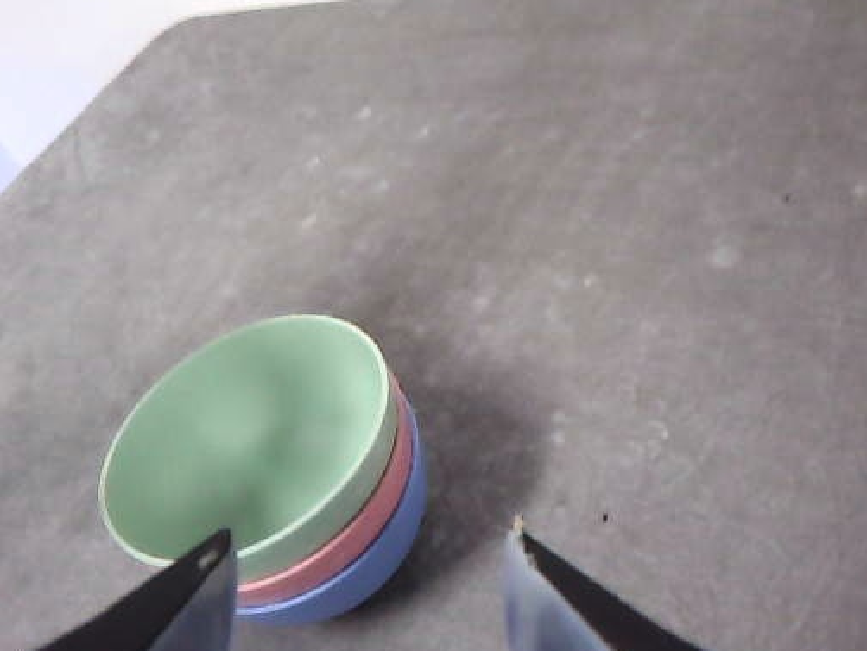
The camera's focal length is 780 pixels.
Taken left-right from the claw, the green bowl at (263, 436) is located 6.1 centimeters to the left.
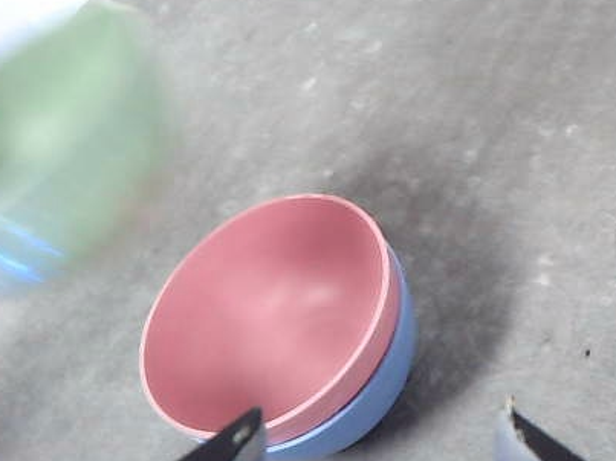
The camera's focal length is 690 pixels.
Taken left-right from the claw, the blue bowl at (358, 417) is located 1.1 centimeters to the left.
